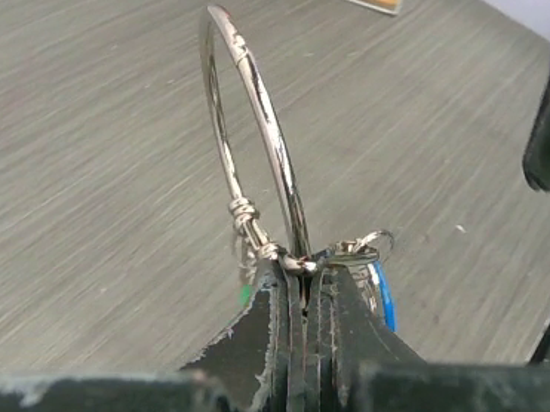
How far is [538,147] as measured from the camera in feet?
0.637

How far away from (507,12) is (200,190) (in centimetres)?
52.6

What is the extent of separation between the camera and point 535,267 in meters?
0.463

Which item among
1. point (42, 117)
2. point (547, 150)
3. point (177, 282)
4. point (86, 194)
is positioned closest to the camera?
point (547, 150)

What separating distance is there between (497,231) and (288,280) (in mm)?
401

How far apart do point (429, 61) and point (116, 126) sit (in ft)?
1.102

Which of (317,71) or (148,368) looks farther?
(317,71)

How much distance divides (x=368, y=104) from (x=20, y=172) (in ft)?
1.001

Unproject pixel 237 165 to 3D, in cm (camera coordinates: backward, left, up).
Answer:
(-47.2, 2.9, 3.3)

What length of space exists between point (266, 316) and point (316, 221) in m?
0.351

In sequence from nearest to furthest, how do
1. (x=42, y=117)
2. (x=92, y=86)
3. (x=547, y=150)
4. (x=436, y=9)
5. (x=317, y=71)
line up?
(x=547, y=150) < (x=42, y=117) < (x=92, y=86) < (x=317, y=71) < (x=436, y=9)

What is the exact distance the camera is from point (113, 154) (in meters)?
0.456

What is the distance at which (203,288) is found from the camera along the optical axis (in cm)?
39.9

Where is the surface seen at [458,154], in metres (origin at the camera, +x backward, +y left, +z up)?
(-0.530, -0.171, 0.048)

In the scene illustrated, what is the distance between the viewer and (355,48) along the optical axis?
60.2cm

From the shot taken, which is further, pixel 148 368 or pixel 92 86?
pixel 92 86

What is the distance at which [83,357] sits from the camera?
357mm

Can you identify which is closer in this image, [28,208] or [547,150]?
[547,150]

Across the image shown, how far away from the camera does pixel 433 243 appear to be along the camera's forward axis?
18.05 inches

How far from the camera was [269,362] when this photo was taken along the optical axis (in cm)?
8.2

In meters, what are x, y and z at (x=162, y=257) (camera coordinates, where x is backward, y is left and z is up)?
(-0.408, 0.077, -0.035)

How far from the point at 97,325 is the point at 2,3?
13.17 inches

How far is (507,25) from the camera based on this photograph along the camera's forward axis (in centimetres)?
69.5
